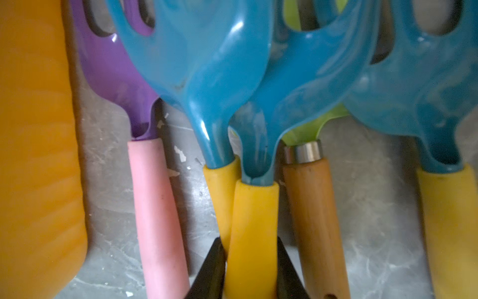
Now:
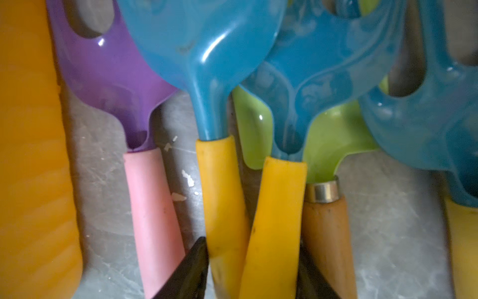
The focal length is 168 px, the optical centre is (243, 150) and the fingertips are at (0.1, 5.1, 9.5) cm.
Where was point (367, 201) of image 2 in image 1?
[353, 168]
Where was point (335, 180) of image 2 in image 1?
[316, 142]
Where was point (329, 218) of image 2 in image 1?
[311, 177]
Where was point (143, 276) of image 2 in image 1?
[143, 256]
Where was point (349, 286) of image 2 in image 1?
[336, 256]
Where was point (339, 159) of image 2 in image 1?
[321, 124]
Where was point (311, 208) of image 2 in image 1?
[294, 169]
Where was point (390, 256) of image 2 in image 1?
[378, 223]
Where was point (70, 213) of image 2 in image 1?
[75, 194]
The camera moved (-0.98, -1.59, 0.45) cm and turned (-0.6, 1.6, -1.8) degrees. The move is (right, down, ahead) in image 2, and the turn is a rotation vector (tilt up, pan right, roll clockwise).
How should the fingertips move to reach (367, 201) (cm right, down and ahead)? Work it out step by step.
Same point in image 1: (353, 168)
Lens distortion: small, but non-square pixels can throw off triangulation
Depth: about 9.4 cm
Right of the camera: about 7.0 cm
Down from the camera: about 2.7 cm
From the fingertips = (right, down, depth) - fingertips = (7.0, 2.7, 9.4) - (0.1, 5.1, 9.5) = (6.9, -2.4, -0.1) cm
Between the fingers? no
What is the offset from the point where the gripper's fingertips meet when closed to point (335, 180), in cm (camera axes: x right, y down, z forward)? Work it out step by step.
Same point in image 1: (316, 142)
Lens distortion: small
Without the rotation = (316, 142) rotated by (0.6, -1.6, 1.8) degrees = (311, 143)
Shift in y = 143 - 180 = -37 px
Pixels from centre = 143 - 150 = -7 px
Depth = (focal length * move down - pixels from centre * move ahead) / shift = (168 * (-1.59) - (-7) * 0.45) / (-37) = (-267.12 - (-3.15)) / (-37) = -263.97 / (-37) = 7.1 cm
Right of the camera = (x - centre x) * depth / focal length = (335 - 243) * 7.1 / 168 = 3.9 cm
Down from the camera = (y - centre y) * depth / focal length = (180 - 150) * 7.1 / 168 = 1.3 cm
From the fingertips = (right, down, depth) - fingertips = (3.9, 1.3, 7.1) - (0.1, 5.1, 9.5) = (3.8, -3.8, -2.4) cm
Between the fingers? no
